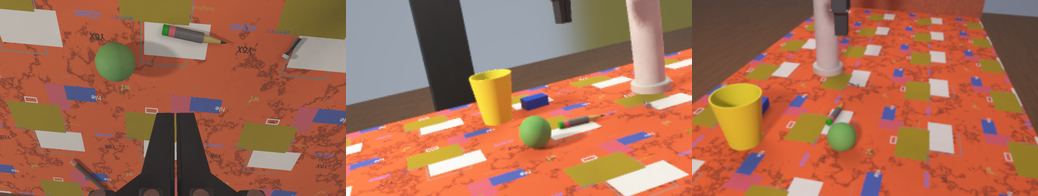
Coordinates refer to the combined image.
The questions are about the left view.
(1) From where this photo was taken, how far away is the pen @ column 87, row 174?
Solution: 41.4 centimetres
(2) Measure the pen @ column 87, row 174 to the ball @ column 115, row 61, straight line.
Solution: 31.3 centimetres
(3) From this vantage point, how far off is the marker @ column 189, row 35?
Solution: 25.2 centimetres
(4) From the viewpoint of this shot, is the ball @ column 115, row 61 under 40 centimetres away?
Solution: Yep
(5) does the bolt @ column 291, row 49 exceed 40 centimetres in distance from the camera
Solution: Nope
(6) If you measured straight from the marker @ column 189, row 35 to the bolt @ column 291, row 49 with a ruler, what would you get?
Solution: 15.2 centimetres
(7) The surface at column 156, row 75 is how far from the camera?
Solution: 30.0 centimetres
